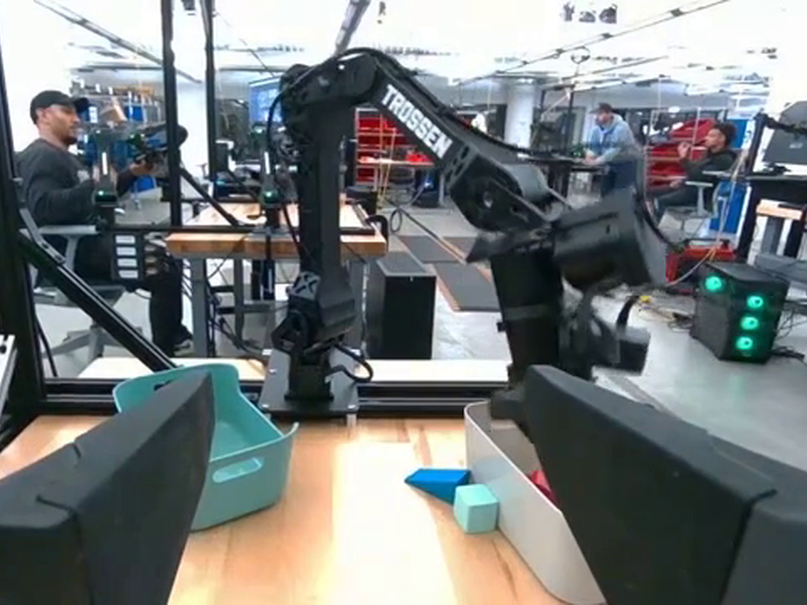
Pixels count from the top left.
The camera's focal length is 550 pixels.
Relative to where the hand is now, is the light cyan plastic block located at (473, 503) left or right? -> right
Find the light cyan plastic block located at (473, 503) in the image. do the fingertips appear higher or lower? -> higher
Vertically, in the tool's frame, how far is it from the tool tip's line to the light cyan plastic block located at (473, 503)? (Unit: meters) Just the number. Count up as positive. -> -0.290
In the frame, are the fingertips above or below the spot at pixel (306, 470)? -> above
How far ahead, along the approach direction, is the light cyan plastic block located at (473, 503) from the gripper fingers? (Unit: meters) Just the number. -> 0.298
